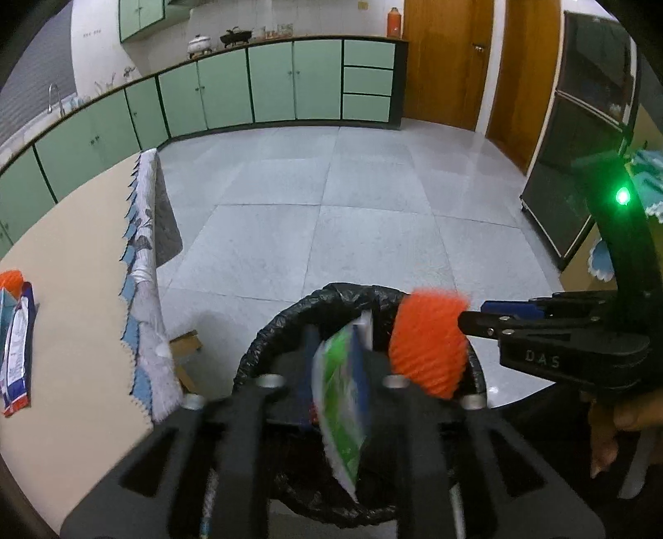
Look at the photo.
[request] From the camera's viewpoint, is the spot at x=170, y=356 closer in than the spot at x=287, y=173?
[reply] yes
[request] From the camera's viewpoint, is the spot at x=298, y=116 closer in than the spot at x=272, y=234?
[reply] no
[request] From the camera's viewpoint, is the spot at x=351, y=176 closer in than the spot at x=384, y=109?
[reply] yes
